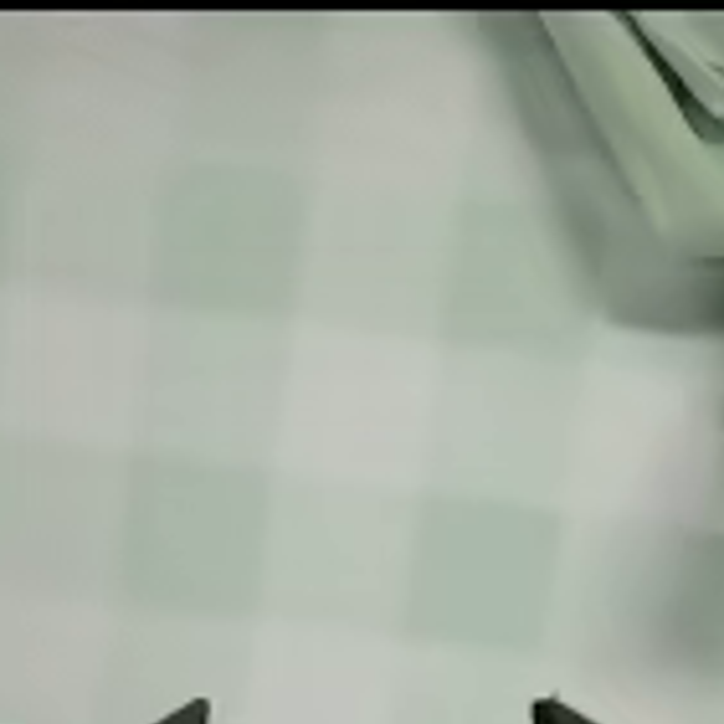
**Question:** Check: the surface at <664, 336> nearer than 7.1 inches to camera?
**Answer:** No.

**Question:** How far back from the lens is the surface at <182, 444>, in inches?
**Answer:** About 12.5 inches.

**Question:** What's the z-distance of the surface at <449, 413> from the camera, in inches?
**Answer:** Looks like 12.4 inches.

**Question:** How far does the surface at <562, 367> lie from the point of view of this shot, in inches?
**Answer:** Around 12.4 inches.

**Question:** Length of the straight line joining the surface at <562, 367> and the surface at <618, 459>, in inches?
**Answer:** Straight line: 1.1 inches.

